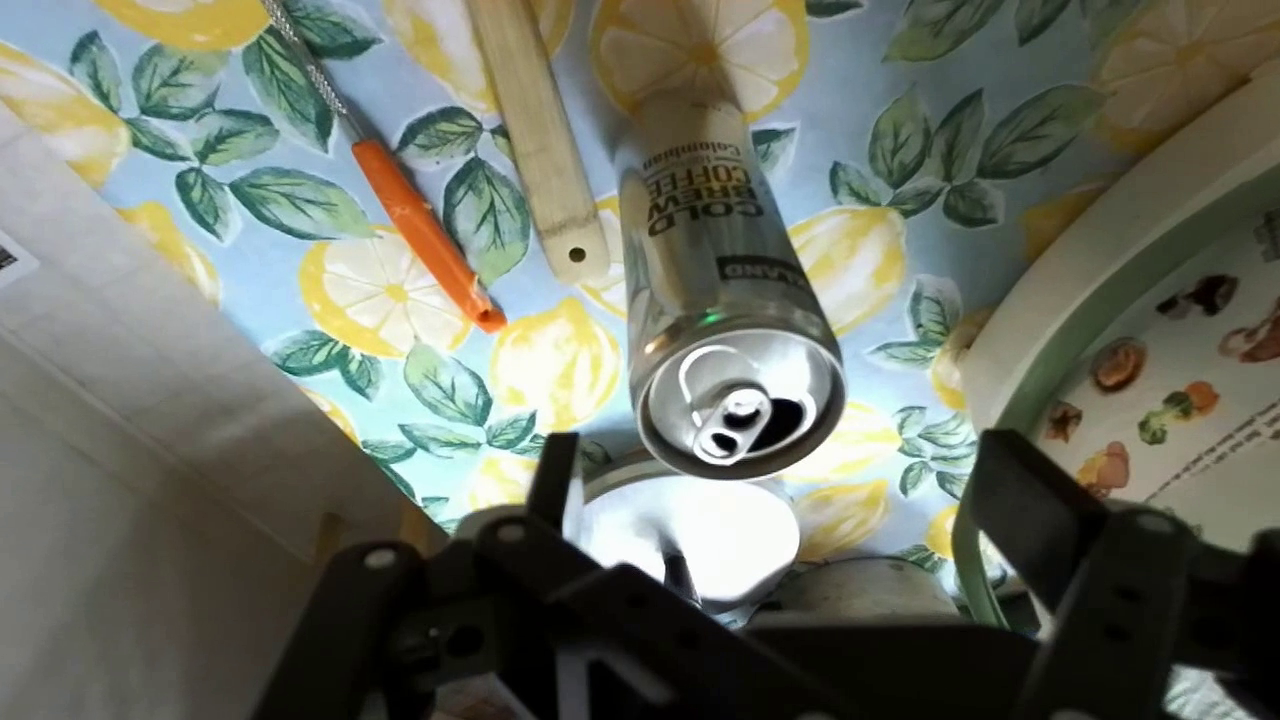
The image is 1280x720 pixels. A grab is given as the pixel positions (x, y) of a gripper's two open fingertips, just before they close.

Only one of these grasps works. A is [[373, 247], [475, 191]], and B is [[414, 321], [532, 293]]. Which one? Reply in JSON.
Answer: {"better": "A", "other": "slips"}

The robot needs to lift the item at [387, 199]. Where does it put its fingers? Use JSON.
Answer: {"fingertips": [[373, 220], [454, 189]]}

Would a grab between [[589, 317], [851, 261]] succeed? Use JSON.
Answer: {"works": true}

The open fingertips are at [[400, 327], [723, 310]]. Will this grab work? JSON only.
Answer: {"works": false, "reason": "finger_hits_object"}

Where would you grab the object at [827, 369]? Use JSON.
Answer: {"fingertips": [[594, 370], [863, 309]]}

